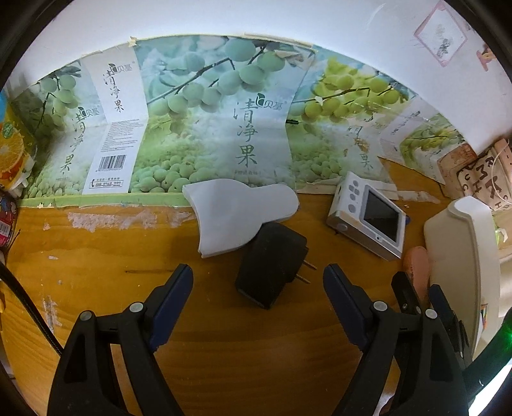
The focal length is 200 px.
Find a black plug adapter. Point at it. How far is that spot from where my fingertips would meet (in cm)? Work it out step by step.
Where the fingertips would meet: pixel (256, 265), depth ≈ 13.1 cm
Black plug adapter: pixel (271, 266), depth ≈ 12.9 cm
Ahead = object depth - fingertip depth = 12.9 - 13.1 = -0.2 cm
Right of the fingertips ≈ 1.1 cm
Down from the fingertips ≈ 0.0 cm
Total distance = √(ahead² + right² + down²) = √((-0.2)² + 1.1² + 0.0²) = 1.1 cm
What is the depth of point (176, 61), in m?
0.124
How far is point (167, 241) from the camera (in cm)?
14.4
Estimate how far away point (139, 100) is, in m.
0.155
